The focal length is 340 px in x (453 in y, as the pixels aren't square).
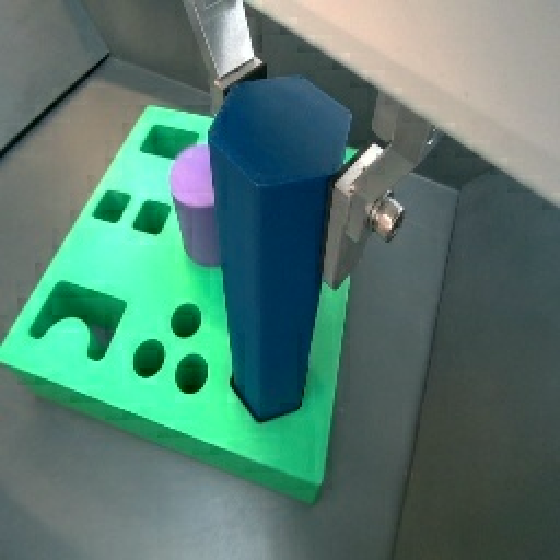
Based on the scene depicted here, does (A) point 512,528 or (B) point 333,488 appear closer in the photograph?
(A) point 512,528

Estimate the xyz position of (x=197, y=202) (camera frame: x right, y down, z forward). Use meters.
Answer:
(-0.050, -0.038, 0.223)

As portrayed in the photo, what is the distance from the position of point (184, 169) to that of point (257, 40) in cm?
22.6

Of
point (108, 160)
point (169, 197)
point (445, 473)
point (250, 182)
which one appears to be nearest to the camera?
point (250, 182)

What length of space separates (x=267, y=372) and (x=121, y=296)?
0.130 meters

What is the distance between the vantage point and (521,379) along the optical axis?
21.4 centimetres

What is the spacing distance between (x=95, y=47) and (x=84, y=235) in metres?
0.317

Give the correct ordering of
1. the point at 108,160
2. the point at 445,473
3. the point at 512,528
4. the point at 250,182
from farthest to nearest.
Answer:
1. the point at 108,160
2. the point at 445,473
3. the point at 512,528
4. the point at 250,182

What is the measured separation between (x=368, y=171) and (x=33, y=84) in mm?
487

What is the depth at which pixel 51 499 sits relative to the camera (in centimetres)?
23.7

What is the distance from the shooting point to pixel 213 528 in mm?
229

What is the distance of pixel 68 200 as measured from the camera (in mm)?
366

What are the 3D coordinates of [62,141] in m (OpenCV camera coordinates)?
(-0.257, -0.127, 0.411)

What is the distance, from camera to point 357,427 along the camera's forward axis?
257mm

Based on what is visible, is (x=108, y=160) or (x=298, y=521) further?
(x=108, y=160)

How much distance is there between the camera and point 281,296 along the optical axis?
0.154m

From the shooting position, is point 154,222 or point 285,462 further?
point 154,222

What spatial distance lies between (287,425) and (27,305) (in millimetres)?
202

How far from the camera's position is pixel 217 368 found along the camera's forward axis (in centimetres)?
22.6

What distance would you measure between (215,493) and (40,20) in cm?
49.7

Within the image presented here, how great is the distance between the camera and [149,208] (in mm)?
299

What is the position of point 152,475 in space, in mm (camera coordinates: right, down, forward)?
(-87, 106, 244)

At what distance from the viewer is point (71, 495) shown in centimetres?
23.8
